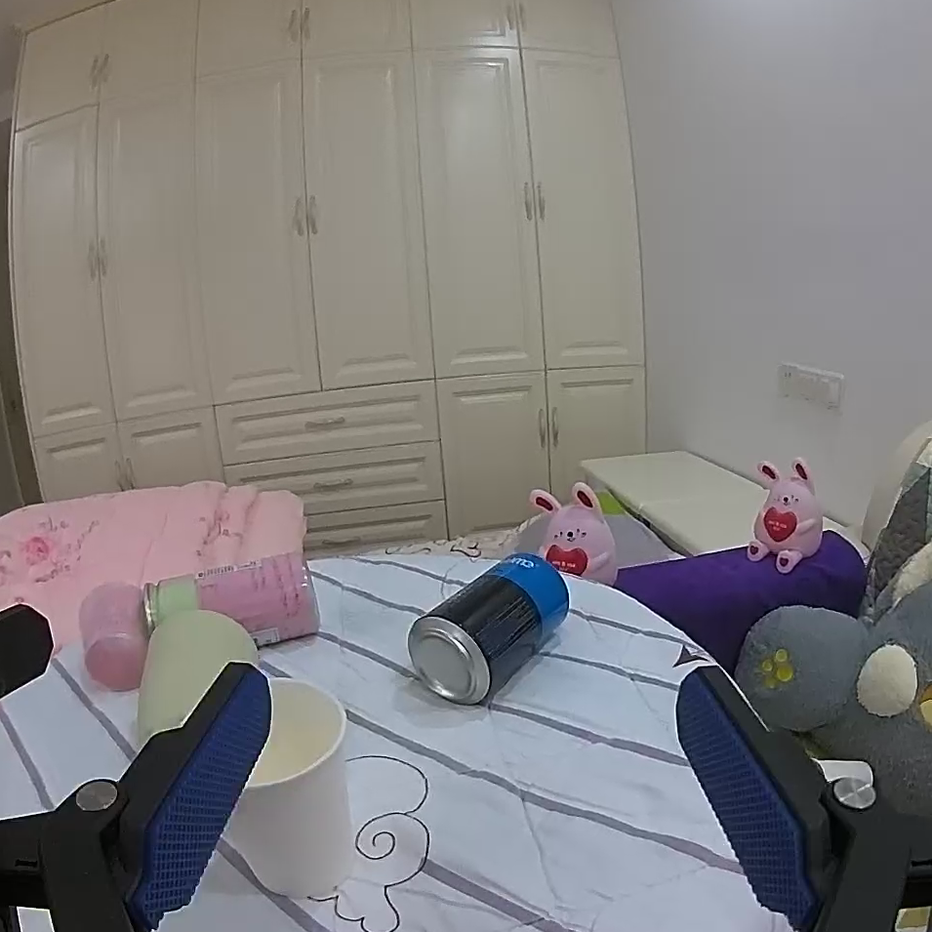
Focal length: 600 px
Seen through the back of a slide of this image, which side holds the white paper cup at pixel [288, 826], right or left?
right
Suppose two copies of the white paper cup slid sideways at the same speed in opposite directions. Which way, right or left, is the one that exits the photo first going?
left
